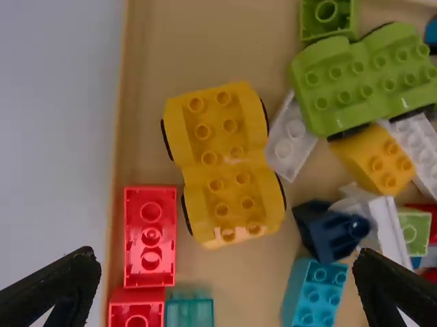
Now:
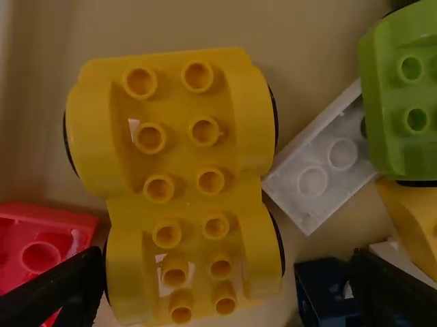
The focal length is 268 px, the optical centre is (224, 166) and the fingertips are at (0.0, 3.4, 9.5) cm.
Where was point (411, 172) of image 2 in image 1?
[327, 130]
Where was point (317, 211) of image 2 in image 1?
[292, 166]
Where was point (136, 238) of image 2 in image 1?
[199, 187]
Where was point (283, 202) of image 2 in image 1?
[272, 164]
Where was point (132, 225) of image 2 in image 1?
[196, 181]
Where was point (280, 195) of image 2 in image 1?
[268, 159]
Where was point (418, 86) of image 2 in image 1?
[318, 87]
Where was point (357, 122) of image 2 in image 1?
[298, 110]
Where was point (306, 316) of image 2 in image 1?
[306, 240]
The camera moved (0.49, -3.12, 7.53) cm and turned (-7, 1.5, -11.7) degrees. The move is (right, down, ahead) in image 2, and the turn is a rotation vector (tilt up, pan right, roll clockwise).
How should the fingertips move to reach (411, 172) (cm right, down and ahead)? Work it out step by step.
In image 1: (327, 130)
Lens distortion: small
With the camera's turn undone = (327, 130) rotated by (7, -1.5, 11.7) degrees = (329, 118)
Disparity in x = 329 - 411 = -82 px
Pixels from centre = 329 - 224 = 105 px
Depth = (focal length × move right - pixels from centre × move ahead) / disparity = (268 × 0.49 - 105 × 7.53) / (-82) = (131.32 - 790.65) / (-82) = -659.33 / (-82) = 8.0 cm
Right of the camera = (x - centre x) × depth / focal length = (411 - 224) × 8.0 / 268 = 5.6 cm
Down from the camera = (y - centre y) × depth / focal length = (172 - 166) × 8.0 / 268 = 0.2 cm
Offset = (right, down, depth) - fingertips = (5.6, 0.2, 8.0) - (0.0, 3.4, 9.5) = (5.6, -3.2, -1.5) cm
Is that point where the fingertips would close? no
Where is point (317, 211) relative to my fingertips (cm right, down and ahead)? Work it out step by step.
In image 1: (292, 166)
Lens distortion: small
With the camera's turn undone = (292, 166) rotated by (7, -1.5, 11.7) degrees = (287, 147)
Disparity in y = 147 - 211 = -64 px
Pixels from centre = 147 - 166 = -19 px
Depth = (focal length × move down - pixels from centre × move ahead) / disparity = (268 × (-3.12) - (-19) × 7.53) / (-64) = (-836.16 - (-143.07)) / (-64) = -693.09 / (-64) = 10.8 cm
Right of the camera = (x - centre x) × depth / focal length = (317 - 224) × 10.8 / 268 = 3.7 cm
Down from the camera = (y - centre y) × depth / focal length = (211 - 166) × 10.8 / 268 = 1.8 cm
Offset = (right, down, depth) - fingertips = (3.7, 1.8, 10.8) - (0.0, 3.4, 9.5) = (3.7, -1.6, 1.3) cm
Is that point where the fingertips would close? no
